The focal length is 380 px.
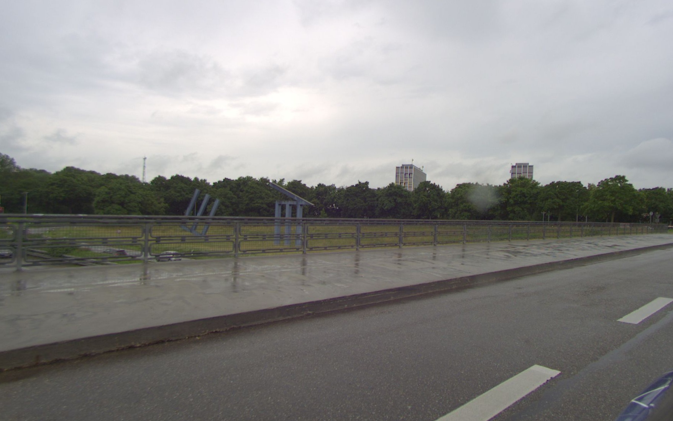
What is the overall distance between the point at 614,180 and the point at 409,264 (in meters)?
81.3

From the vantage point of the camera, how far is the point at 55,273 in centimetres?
714

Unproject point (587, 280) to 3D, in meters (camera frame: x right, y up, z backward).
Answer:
(6.41, -1.71, -9.68)

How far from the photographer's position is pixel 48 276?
6.76 meters

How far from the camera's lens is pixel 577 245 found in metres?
18.2

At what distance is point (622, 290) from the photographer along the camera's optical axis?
8.22 metres

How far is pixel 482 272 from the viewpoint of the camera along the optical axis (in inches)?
366

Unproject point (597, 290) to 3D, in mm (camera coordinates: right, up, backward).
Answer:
(5685, -1670, -8245)

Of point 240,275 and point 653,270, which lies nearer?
point 240,275

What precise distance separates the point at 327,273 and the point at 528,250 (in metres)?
10.3

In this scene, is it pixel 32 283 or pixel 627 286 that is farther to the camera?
pixel 627 286

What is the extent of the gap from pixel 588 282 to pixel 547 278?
2.94ft

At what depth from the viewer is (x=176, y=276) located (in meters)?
7.20

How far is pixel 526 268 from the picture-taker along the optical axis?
426 inches

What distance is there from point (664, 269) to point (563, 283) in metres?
5.62

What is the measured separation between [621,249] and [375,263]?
13.8 m

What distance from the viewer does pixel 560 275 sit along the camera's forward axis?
10.4 meters

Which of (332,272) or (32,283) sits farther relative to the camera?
(332,272)

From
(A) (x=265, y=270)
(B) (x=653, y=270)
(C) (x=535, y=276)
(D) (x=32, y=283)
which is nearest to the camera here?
(D) (x=32, y=283)

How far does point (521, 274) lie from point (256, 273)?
732 centimetres

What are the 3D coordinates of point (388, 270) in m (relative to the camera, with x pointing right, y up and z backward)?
(1.23, -1.38, -9.05)

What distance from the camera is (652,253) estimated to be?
18.0m

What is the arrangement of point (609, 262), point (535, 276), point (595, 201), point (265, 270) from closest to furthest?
point (265, 270) → point (535, 276) → point (609, 262) → point (595, 201)
